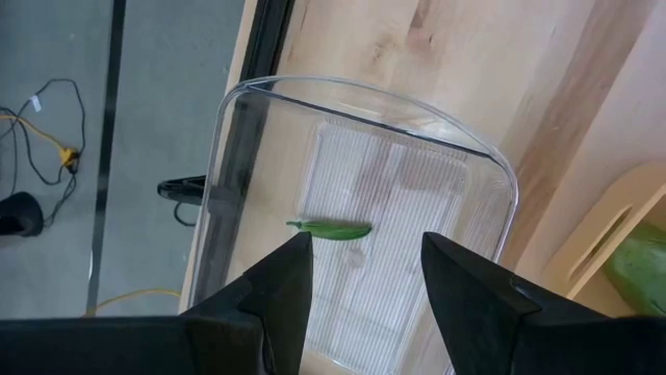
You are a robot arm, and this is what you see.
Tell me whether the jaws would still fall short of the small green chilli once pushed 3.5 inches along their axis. Yes
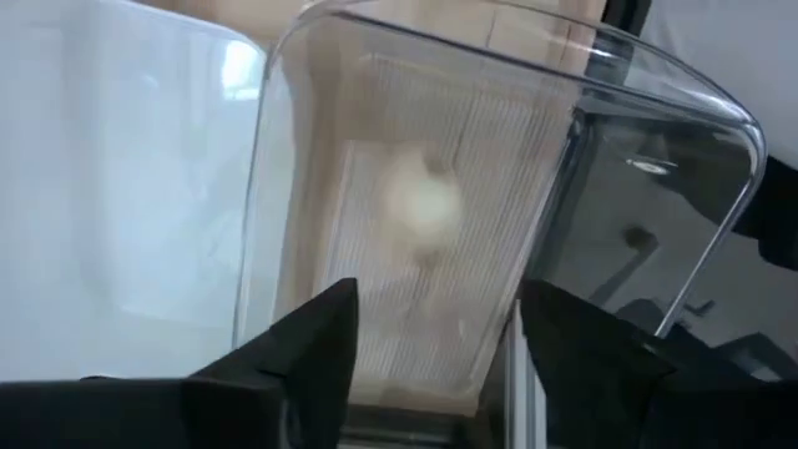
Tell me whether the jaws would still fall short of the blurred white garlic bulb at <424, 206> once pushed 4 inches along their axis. Yes
